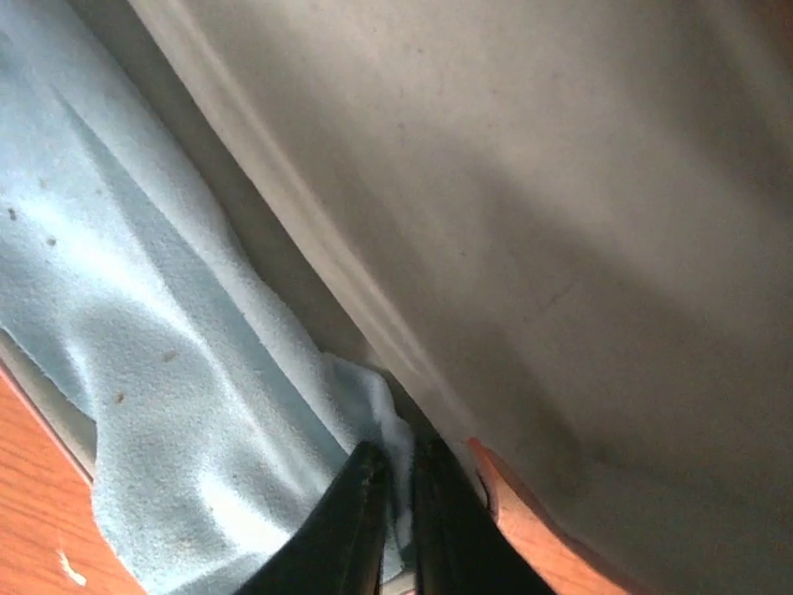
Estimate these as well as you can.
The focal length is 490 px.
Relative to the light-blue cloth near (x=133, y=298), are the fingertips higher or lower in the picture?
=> In the picture, the fingertips appear lower than the light-blue cloth near (x=133, y=298).
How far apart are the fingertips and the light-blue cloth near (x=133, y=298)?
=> I'd put it at 6.5 centimetres.
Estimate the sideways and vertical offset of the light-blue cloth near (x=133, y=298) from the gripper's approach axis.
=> Move 5.6 centimetres to the left and 2.6 centimetres up.
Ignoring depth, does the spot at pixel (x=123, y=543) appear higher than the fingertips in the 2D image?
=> No.
